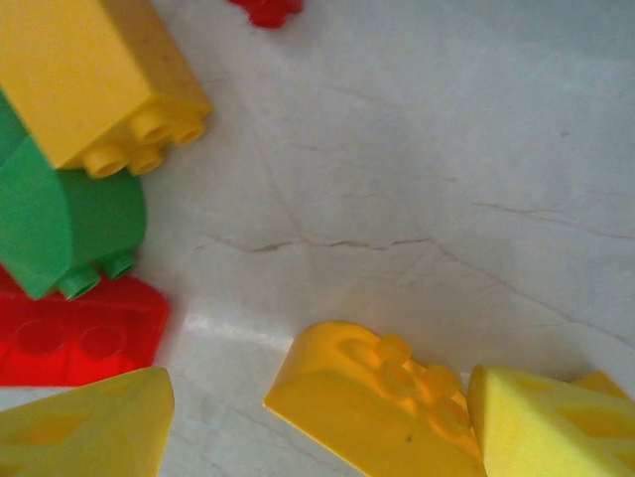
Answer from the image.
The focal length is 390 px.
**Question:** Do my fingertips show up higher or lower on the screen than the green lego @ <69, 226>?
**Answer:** Lower.

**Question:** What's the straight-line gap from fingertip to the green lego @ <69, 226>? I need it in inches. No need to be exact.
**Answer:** Around 3 in.

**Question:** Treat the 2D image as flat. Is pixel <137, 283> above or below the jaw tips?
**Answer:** Above.

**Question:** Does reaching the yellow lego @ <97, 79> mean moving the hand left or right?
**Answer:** Left.

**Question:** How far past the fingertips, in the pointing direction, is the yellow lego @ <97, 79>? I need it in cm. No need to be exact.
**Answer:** Around 2 cm.

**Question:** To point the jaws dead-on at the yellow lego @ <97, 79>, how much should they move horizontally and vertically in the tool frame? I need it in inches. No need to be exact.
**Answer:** Left 2 in / up 3 in.

